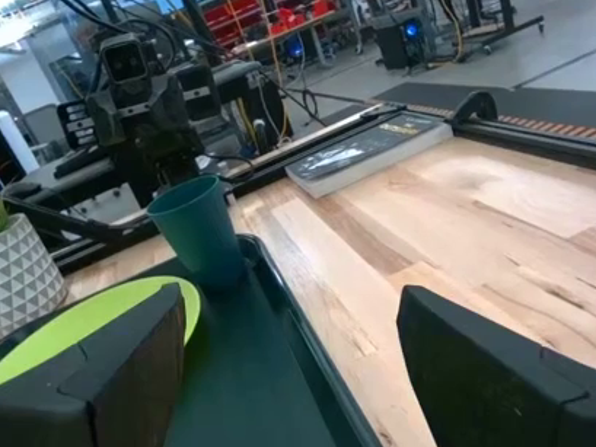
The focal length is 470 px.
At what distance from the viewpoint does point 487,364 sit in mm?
76

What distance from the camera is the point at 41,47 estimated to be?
14.083 ft

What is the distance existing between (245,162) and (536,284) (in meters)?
0.545

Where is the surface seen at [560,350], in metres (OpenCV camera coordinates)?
(0.157, 0.077, 0.300)

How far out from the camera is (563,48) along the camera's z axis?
11.354 feet

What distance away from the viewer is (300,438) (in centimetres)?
29.1

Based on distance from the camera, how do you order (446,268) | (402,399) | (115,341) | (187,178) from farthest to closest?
(187,178)
(446,268)
(402,399)
(115,341)

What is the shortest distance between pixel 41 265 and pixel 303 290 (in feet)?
1.286

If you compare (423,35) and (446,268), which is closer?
(446,268)

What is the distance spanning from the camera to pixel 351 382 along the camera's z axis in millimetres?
324

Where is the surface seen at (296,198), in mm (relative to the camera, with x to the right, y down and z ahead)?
(-4, -34, 646)

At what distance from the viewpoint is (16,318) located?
22.60 inches

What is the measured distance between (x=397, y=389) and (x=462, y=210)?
0.228m

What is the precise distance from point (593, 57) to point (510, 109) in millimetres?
836

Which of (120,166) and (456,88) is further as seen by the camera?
(456,88)

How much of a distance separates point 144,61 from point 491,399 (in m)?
0.566

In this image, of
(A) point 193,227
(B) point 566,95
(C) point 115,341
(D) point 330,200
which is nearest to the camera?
(C) point 115,341

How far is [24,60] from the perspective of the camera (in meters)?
4.225

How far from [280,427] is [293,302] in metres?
0.108

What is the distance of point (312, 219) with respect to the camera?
57.1 centimetres

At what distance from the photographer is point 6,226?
0.590 m

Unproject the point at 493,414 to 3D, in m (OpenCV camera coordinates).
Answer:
(0.030, 0.030, 0.075)

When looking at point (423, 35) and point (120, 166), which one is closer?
point (120, 166)
